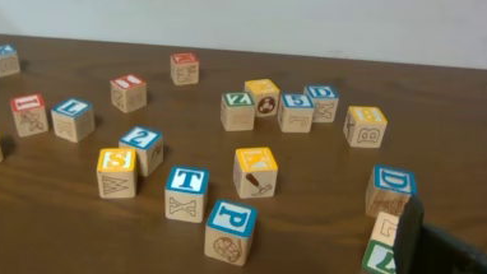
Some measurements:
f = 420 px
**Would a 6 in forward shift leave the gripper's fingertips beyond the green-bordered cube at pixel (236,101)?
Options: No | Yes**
No

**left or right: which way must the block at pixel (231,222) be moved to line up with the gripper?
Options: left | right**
left

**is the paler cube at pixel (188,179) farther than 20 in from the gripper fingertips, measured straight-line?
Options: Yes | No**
No

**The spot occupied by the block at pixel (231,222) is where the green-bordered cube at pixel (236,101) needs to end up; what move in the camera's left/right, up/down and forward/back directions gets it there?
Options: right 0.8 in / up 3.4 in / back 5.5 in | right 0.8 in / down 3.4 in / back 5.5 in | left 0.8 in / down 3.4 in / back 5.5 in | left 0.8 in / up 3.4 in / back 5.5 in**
left 0.8 in / down 3.4 in / back 5.5 in

